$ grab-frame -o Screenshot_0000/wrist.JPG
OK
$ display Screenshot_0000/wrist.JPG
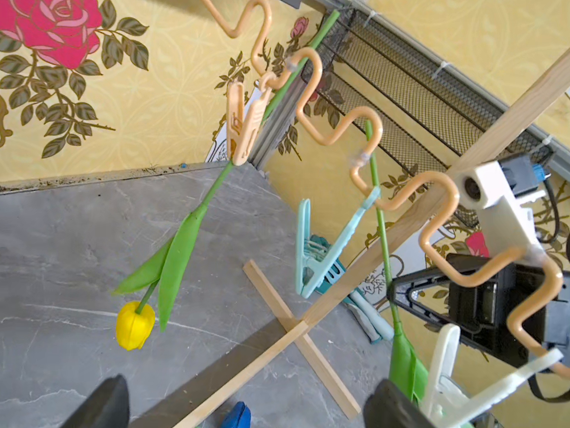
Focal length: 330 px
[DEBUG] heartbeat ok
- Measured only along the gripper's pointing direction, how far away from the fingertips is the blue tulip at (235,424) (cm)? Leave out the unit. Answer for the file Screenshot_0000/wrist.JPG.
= 17.3
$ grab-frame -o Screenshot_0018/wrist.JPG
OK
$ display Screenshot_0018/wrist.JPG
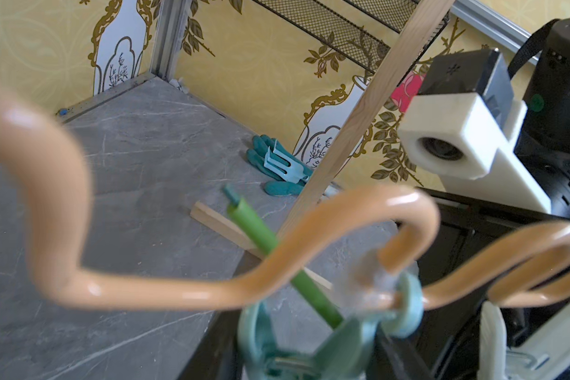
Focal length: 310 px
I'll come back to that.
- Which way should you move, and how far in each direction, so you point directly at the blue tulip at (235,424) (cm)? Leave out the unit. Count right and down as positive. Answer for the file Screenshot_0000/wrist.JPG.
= [-0.6, 29.1]
